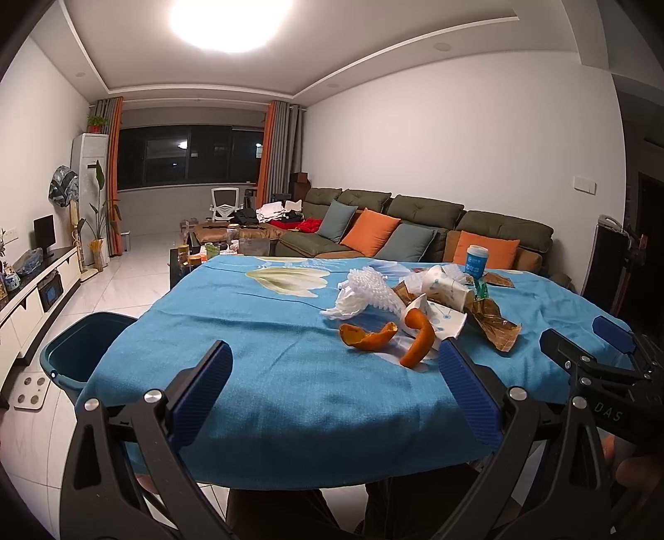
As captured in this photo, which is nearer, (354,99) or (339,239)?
(339,239)

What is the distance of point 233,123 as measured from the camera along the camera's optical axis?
408.8 centimetres

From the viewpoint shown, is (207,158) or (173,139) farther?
(207,158)

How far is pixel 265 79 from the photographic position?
8.990ft

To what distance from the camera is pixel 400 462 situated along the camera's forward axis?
16.7 centimetres

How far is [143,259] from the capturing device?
2.728m

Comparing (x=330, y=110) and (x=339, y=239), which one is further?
(x=330, y=110)

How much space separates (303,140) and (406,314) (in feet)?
14.341

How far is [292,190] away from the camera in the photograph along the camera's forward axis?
12.780 feet

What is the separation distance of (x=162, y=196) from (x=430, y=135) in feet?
14.736

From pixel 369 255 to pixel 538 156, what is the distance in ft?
5.184

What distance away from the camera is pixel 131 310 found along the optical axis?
156.8 cm

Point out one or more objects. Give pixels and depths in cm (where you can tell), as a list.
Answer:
- peel (417, 339): 24.4 cm
- bin (69, 359)

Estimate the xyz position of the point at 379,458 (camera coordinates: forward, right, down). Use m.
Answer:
(0.164, 0.036, 0.154)

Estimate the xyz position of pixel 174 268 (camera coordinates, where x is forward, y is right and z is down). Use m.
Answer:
(1.356, -0.986, -0.006)

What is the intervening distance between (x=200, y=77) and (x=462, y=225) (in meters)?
3.577

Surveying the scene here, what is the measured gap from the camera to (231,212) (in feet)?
12.257

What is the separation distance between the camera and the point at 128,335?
0.221 m
